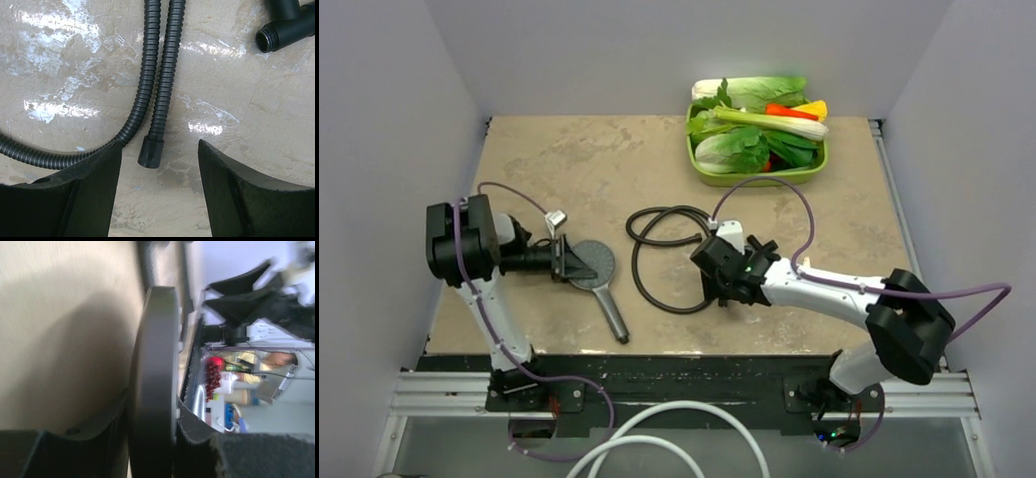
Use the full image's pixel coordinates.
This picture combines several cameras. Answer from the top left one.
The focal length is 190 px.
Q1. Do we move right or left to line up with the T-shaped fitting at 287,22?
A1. Right.

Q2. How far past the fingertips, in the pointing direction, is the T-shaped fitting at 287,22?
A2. 7.2 centimeters.

